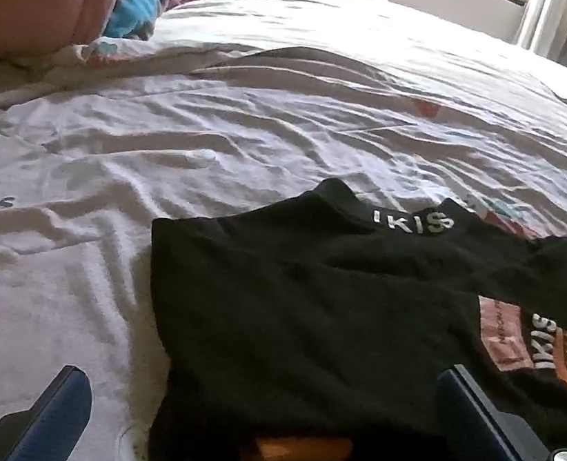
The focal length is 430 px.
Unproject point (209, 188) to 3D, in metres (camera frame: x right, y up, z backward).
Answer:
(-0.063, 0.037, -0.359)

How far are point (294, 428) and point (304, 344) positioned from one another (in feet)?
0.192

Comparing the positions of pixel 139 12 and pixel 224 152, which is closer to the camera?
pixel 224 152

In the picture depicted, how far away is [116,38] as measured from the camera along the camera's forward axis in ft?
1.597

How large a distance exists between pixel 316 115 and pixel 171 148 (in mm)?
189

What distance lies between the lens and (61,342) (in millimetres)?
222

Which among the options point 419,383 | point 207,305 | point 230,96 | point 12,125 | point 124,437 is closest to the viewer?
point 124,437

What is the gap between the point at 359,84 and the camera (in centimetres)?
59.7

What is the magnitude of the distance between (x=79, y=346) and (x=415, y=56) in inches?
35.62

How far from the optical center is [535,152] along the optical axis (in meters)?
0.568

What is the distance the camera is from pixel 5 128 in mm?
374

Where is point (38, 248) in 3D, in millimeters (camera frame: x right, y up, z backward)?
(-175, -11, -269)

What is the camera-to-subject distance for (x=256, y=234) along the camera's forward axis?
317 mm

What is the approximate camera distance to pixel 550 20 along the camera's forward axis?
2.172 m

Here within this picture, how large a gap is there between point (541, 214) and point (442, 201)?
6.24 inches

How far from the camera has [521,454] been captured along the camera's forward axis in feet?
0.222

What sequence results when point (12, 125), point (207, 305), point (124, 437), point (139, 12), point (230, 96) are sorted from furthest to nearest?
point (139, 12) → point (230, 96) → point (12, 125) → point (207, 305) → point (124, 437)

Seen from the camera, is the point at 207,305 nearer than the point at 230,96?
Yes

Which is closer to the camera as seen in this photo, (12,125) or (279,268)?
(279,268)

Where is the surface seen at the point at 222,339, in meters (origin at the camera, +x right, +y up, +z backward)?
(-0.034, -0.060, -0.228)

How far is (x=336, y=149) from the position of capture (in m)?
0.448

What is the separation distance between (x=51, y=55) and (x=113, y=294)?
0.380 metres

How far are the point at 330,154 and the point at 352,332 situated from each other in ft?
0.775
